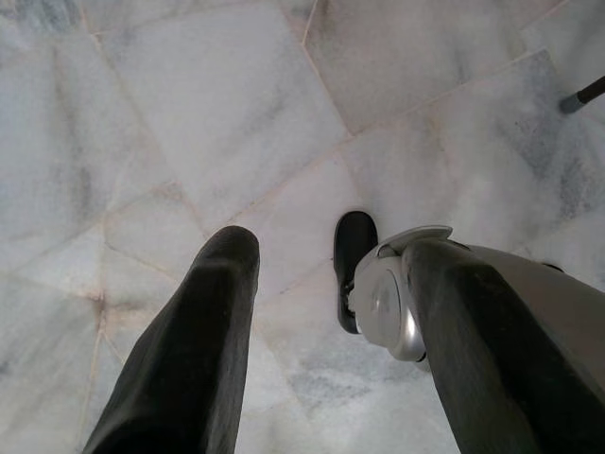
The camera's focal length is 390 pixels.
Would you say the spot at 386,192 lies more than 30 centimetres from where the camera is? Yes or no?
Yes.
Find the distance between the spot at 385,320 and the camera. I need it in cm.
~27.6 centimetres.
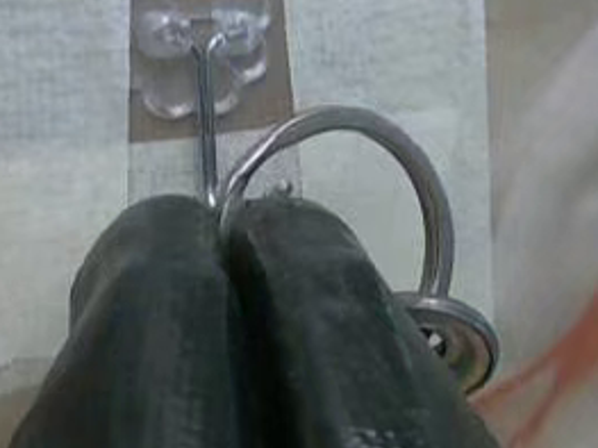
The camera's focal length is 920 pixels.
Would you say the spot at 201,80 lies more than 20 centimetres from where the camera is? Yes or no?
No.
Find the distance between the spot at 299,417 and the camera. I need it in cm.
~6.3 centimetres.
